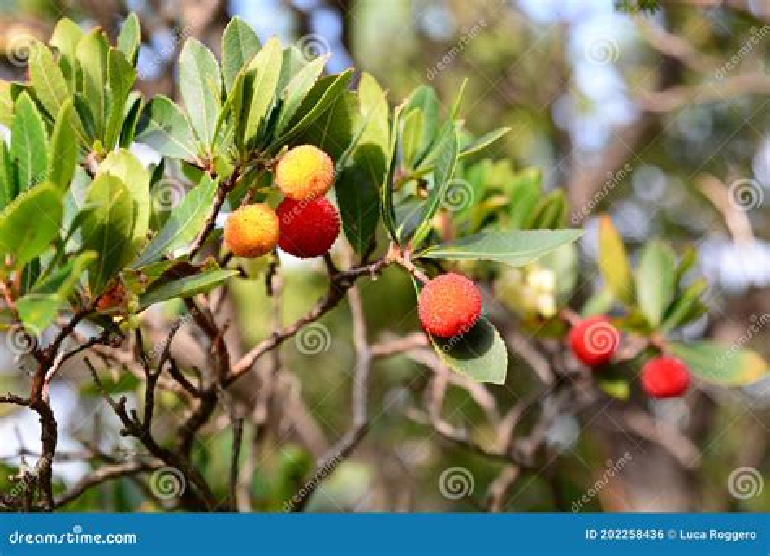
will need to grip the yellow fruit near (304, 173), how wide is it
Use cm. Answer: It measures about 2cm.
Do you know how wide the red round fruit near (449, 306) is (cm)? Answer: Maybe 2cm.
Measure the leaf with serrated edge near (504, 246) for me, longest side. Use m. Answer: 0.06m or so.
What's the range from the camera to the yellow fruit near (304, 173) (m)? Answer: Estimated at 0.47m.
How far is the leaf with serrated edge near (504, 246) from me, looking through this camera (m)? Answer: Roughly 0.50m from the viewpoint.
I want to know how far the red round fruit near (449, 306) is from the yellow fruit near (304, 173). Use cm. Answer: About 6cm, straight-line.
